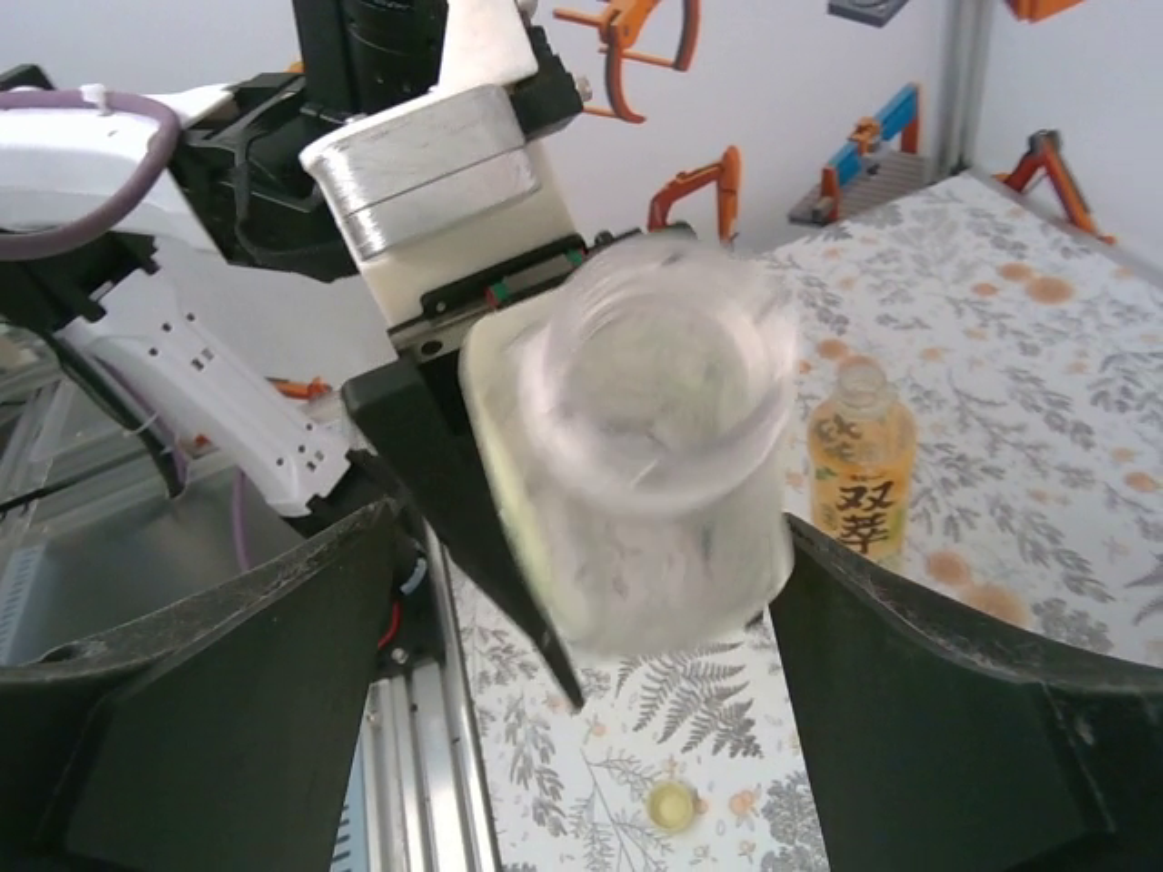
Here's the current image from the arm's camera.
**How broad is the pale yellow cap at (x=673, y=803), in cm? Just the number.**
3

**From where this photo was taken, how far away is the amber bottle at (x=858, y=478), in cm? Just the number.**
42

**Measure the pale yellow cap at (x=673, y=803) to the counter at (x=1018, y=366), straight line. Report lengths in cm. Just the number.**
48

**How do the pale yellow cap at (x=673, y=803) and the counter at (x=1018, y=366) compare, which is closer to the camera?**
pale yellow cap

